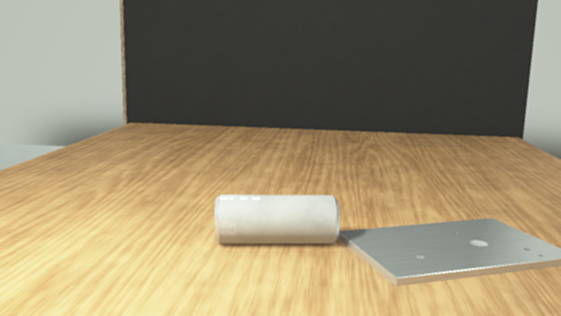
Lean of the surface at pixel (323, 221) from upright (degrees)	12°
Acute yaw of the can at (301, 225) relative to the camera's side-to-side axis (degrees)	4°
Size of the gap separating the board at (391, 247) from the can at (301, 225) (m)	0.004 metres
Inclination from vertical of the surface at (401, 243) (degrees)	90°
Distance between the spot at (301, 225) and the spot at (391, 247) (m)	0.097 metres
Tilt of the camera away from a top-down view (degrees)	79°
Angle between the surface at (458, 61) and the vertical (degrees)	0°
